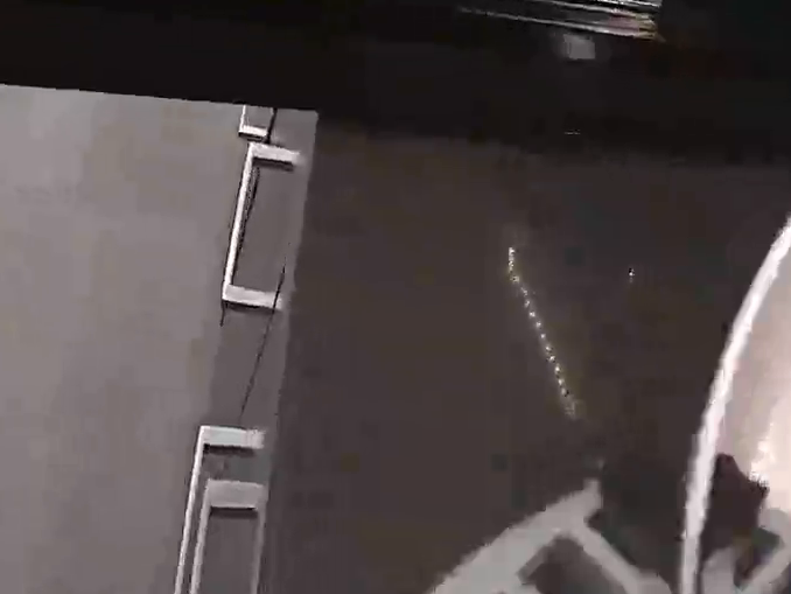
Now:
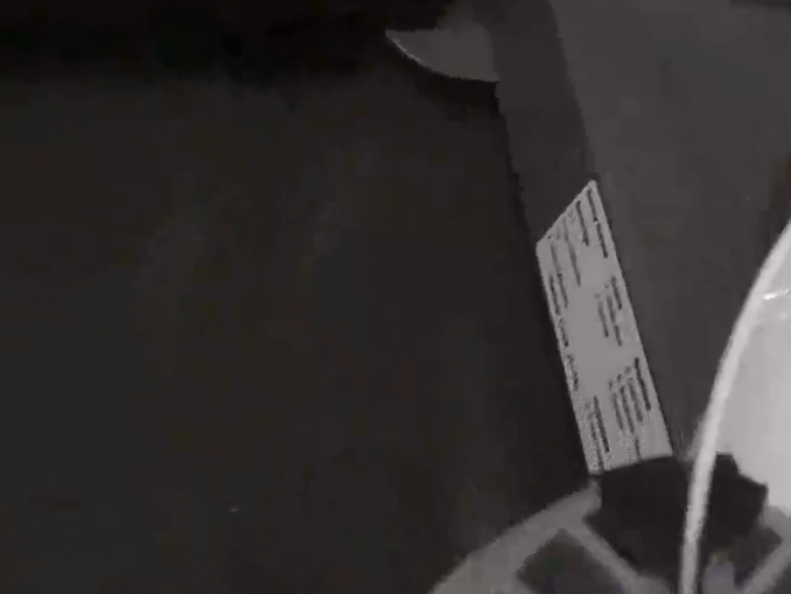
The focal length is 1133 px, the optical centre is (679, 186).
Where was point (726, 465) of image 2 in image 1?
on the gripper
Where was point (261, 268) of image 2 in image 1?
out of view
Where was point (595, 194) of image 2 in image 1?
out of view
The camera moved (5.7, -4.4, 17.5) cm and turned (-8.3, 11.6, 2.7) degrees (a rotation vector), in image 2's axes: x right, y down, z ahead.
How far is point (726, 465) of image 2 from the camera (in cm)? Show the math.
Match in image 1: it moves with the camera, so can't triangulate
Depth ≈ 12.6 cm
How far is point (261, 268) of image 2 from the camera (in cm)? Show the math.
Match in image 1: out of view, so can't triangulate
Depth ≈ 23.0 cm
